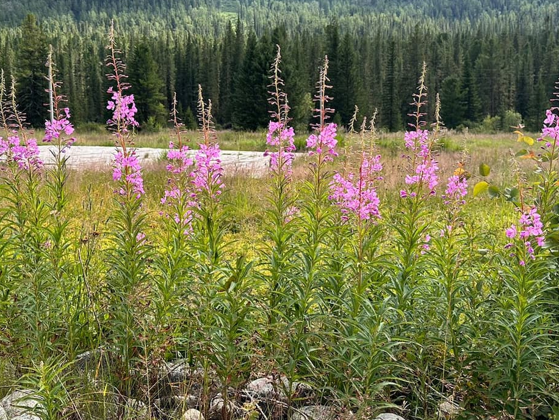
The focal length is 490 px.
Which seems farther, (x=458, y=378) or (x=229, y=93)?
(x=229, y=93)

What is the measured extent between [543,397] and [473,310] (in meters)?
0.73

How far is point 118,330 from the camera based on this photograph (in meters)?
3.71

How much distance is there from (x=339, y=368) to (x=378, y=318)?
1.65 feet

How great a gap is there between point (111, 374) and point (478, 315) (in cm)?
273

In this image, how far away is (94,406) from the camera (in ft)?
11.5

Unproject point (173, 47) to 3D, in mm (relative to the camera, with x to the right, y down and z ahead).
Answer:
(-17197, -26387, 77349)

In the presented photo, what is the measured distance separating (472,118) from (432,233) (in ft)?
221

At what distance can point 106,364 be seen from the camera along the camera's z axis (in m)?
3.92

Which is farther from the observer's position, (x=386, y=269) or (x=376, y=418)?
(x=386, y=269)

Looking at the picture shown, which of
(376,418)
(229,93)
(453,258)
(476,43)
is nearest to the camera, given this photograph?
(376,418)

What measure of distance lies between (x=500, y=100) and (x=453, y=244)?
75.1 m

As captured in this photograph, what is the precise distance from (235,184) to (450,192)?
28.4 feet

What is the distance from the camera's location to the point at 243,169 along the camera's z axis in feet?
47.8

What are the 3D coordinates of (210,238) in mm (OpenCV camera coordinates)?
(-498, 198, 3570)

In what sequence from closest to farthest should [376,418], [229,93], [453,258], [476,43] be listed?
1. [376,418]
2. [453,258]
3. [229,93]
4. [476,43]

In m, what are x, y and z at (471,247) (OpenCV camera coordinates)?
(1.52, 0.29, 3.89)

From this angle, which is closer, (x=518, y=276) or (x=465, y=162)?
(x=518, y=276)

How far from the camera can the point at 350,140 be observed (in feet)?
14.3

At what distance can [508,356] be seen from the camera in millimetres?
3272

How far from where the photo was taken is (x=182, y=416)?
3.22 m

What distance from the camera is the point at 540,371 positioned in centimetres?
319

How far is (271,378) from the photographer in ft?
12.2
